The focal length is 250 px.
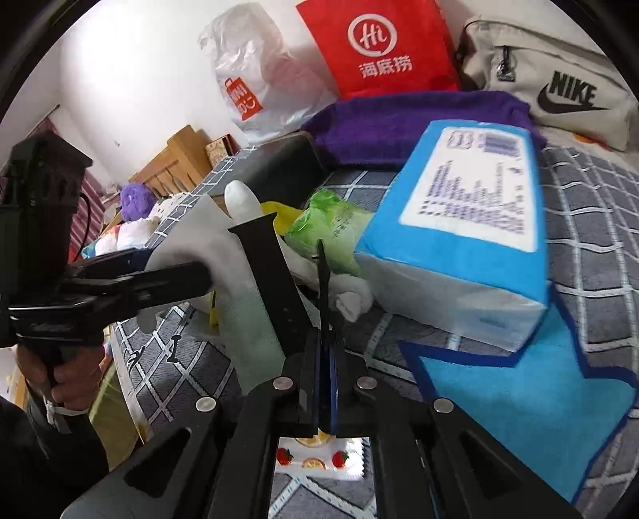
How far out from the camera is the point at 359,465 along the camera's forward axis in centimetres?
9.3

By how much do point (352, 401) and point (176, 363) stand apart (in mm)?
184

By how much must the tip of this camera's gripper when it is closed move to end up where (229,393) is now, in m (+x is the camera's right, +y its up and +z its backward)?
(-0.067, -0.049, -0.018)

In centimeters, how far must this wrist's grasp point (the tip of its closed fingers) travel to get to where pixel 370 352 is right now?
2.6

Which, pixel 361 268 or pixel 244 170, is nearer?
pixel 361 268

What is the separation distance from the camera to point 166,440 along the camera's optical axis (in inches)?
1.80

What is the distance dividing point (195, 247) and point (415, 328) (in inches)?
5.10

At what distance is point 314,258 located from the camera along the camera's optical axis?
0.152 metres

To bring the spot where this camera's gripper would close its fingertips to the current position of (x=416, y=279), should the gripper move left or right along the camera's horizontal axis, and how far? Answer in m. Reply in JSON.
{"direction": "right", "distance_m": 0.038}

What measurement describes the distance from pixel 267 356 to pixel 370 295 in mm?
65

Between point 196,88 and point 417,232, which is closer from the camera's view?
point 417,232

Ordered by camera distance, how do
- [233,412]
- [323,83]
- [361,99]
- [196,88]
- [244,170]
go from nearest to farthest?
[233,412], [244,170], [361,99], [323,83], [196,88]

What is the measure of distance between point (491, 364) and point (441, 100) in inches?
14.95

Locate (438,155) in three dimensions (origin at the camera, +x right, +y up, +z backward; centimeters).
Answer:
(7.0, 7.2, -12.9)

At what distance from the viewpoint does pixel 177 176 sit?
1070 millimetres

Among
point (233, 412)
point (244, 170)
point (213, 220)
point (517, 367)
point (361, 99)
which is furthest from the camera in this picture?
point (361, 99)

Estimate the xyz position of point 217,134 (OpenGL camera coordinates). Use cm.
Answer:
(-42.4, 54.3, -80.0)

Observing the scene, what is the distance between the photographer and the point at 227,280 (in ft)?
0.404

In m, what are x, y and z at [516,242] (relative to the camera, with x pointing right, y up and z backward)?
(0.078, 0.012, -0.077)

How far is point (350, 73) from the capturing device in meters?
0.342

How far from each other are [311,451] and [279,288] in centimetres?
9.0

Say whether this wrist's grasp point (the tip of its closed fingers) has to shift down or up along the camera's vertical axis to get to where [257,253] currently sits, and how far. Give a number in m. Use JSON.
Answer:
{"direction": "up", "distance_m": 0.046}

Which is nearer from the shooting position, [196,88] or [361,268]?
[361,268]

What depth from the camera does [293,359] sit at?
9.4 cm

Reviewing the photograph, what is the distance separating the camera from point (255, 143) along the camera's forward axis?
0.518 meters

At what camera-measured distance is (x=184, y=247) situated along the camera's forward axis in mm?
118

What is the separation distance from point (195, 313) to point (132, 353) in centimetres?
10.7
